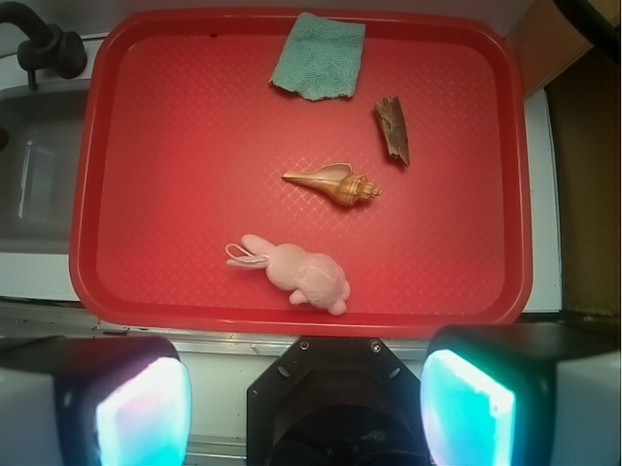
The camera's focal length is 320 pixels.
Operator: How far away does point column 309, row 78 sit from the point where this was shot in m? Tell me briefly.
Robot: 0.293 meters or so.
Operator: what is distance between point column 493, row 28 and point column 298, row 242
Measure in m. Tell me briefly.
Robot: They're about 0.281 meters apart.
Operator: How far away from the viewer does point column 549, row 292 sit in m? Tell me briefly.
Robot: 0.279 meters or so.
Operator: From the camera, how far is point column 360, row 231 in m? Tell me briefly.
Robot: Point column 360, row 231 sits about 0.288 meters away.
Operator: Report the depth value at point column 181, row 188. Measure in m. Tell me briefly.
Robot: 0.300 meters from the camera.
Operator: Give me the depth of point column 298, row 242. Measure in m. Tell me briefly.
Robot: It's about 0.290 meters away.
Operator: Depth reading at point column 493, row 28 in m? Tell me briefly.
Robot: Around 0.288 meters.
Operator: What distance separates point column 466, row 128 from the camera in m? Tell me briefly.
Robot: Maybe 0.290 meters.
